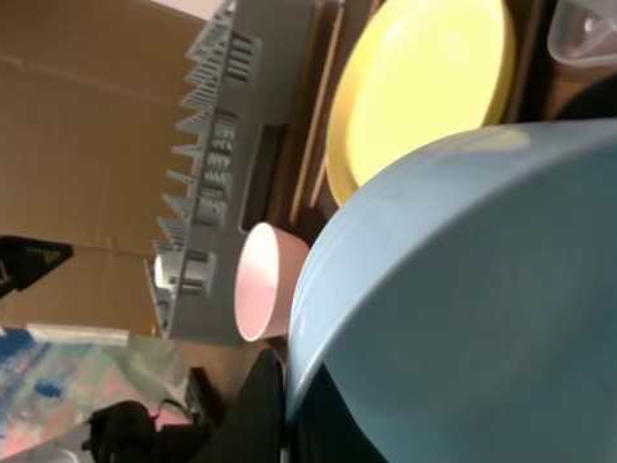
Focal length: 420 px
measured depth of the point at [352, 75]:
37 centimetres
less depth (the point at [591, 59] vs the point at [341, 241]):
the point at [341, 241]
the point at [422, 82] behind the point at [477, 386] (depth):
16 centimetres
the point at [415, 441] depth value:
13 centimetres
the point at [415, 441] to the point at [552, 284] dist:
6 centimetres
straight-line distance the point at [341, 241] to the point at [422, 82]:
25 centimetres
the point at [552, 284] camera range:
13 centimetres
